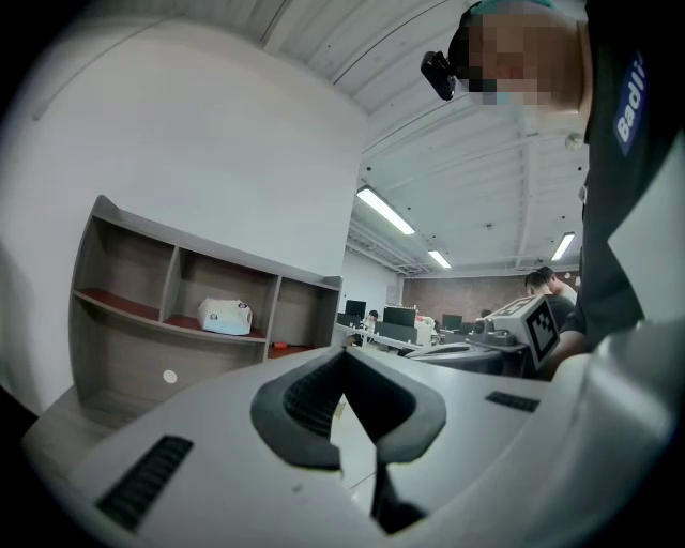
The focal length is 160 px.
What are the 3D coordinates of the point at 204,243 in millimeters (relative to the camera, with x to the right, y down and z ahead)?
(-457, -96, 435)

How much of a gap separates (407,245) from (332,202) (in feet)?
12.457

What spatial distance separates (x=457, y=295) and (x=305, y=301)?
18.126 feet

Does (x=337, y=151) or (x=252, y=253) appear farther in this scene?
(x=337, y=151)

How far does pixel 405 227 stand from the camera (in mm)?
2345

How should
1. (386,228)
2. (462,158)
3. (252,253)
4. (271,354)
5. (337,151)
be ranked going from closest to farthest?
(271,354)
(252,253)
(337,151)
(462,158)
(386,228)

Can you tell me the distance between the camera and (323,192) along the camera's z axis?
2.564ft

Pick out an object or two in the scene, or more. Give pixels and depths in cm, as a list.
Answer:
- tissues [226, 316]: 38.9 cm

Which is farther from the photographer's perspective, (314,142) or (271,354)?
(314,142)

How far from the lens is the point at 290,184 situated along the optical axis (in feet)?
2.167

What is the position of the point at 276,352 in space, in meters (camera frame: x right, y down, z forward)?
(-0.234, 0.284, 0.512)

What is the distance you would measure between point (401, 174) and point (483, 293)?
468.2 cm

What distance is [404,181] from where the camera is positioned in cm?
205.2

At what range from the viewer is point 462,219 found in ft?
8.328

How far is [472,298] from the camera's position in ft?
14.120

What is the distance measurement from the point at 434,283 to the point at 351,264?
302.6 cm

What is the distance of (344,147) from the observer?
35.43 inches

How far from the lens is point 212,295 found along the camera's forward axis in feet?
1.487
